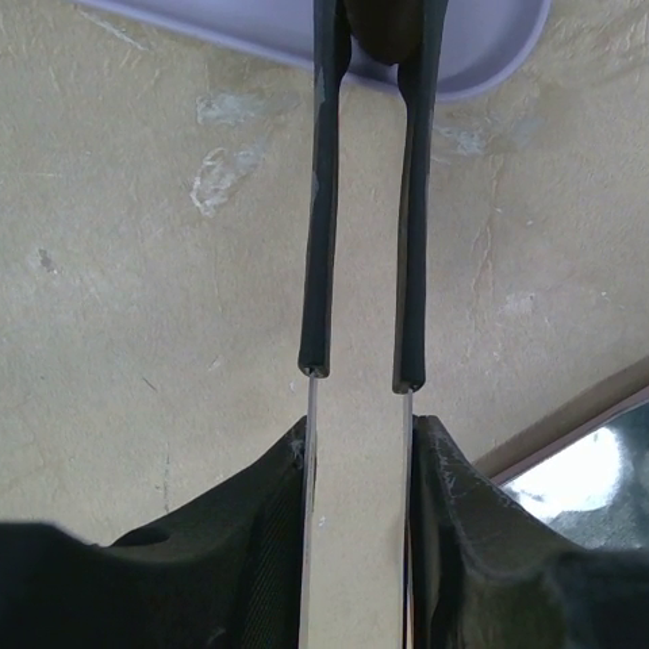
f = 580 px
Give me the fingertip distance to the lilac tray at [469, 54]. 12.2 centimetres
